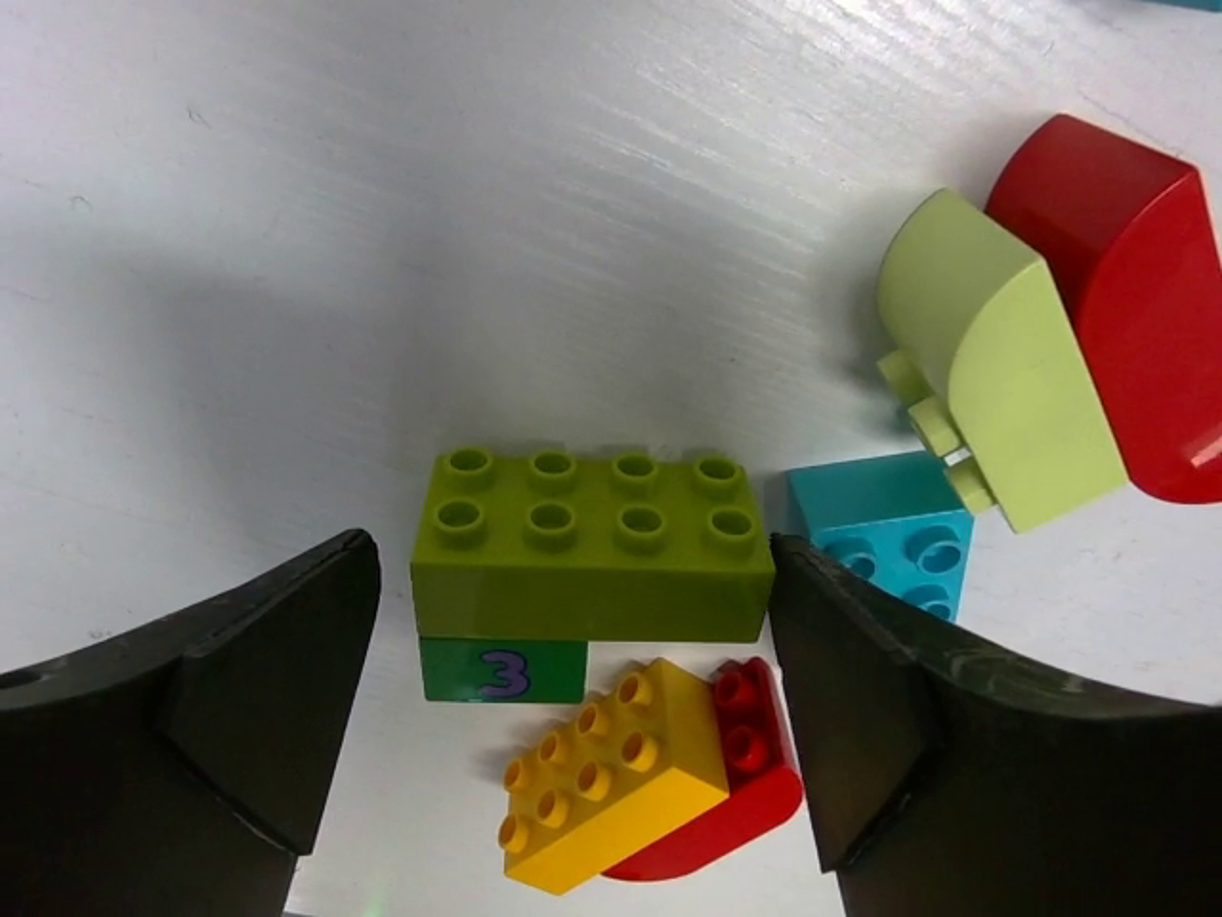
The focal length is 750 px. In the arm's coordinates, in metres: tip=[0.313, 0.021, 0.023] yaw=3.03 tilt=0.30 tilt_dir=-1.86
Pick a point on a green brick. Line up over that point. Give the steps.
Green brick: pixel (548, 545)
Where the gripper would land: (569, 549)
Error right in the picture: about -0.003 m
Error up in the picture: about 0.021 m
Picture right, in the arm's axes = (cos(yaw), sin(yaw)) = (cos(3.03), sin(3.03)) = (-0.994, 0.111)
Picture up, in the arm's axes = (-sin(yaw), cos(yaw)) = (-0.111, -0.994)
Move = error right * picture right + error up * picture up = -0.003 * (-0.994, 0.111) + 0.021 * (-0.111, -0.994) = (0.001, -0.021) m
Target = tip + move = (0.313, 0.021) + (0.001, -0.021) = (0.314, 0.000) m
Distance to move = sqrt(0.001^2 + (-0.021)^2) = 0.021 m
Lined up to begin with (within 0.02 m)? 0.021 >= 0.02, so no
